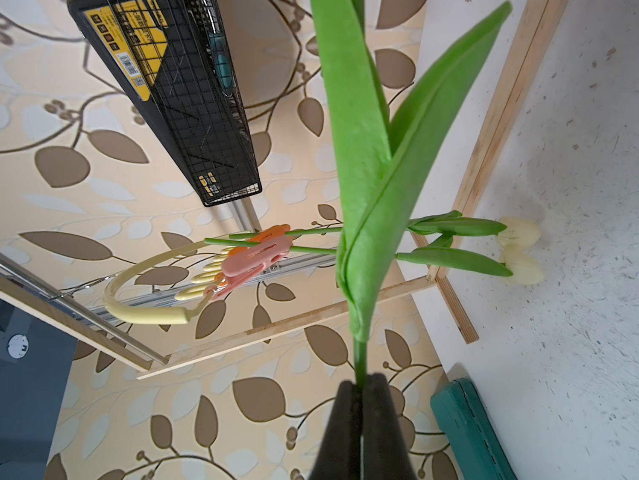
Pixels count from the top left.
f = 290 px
Between the point at (433, 275) and the point at (65, 420), the greater distance from the camera belongs to the point at (65, 420).
Between the point at (408, 56) and the point at (443, 460), the greater distance from the camera belongs to the point at (443, 460).
Between the point at (270, 149) and the point at (206, 110), the greater distance from the camera belongs to the point at (270, 149).
The depth of the point at (432, 351) is seventy-eight centimetres.
The 3D distance between the point at (433, 275) and the point at (432, 351) comes to thirty-two centimetres.
